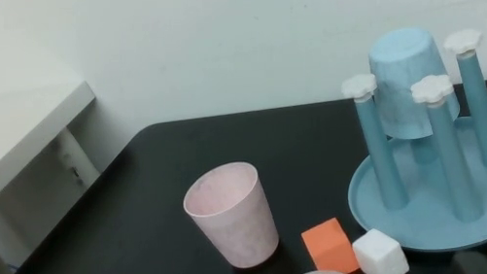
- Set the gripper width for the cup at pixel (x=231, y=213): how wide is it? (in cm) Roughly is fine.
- 6 centimetres
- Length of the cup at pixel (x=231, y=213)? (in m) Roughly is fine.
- 0.10 metres
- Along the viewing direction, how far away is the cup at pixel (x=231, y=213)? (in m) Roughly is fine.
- 0.50 metres
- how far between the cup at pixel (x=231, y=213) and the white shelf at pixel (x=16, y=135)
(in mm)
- 534 millimetres
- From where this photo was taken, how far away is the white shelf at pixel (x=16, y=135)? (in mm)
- 905 millimetres
